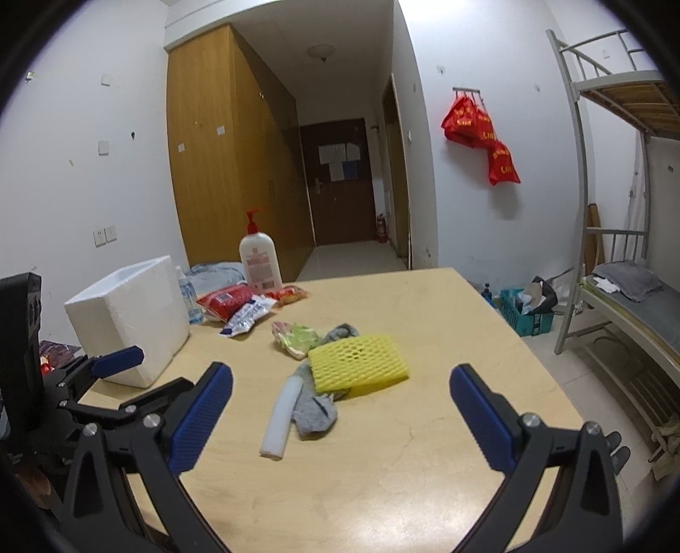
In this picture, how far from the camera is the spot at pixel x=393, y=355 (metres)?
approx. 0.30 meters
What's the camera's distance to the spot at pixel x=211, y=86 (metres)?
approx. 1.29 meters
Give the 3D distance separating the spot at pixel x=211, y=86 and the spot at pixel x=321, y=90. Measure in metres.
approx. 2.56 meters
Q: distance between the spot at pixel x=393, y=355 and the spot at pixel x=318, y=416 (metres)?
approx. 0.12 meters
